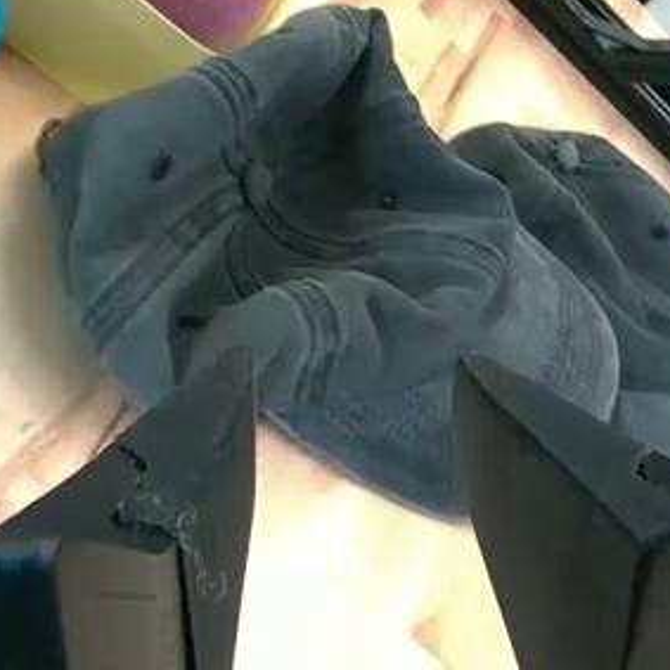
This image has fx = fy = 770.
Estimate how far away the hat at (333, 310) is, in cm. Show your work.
Physical span ≈ 17.9 cm
Opposite edges: (164, 82), (456, 476)
Span in the image = √((456 − 164)² + (476 − 82)²) = 490 px
Depth = focal length × physical span ÷ span in the image = 770 × 17.9 ÷ 490 = 28.1 cm
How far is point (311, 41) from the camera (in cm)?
26.8
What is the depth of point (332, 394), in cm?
26.0
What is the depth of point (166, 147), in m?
0.241
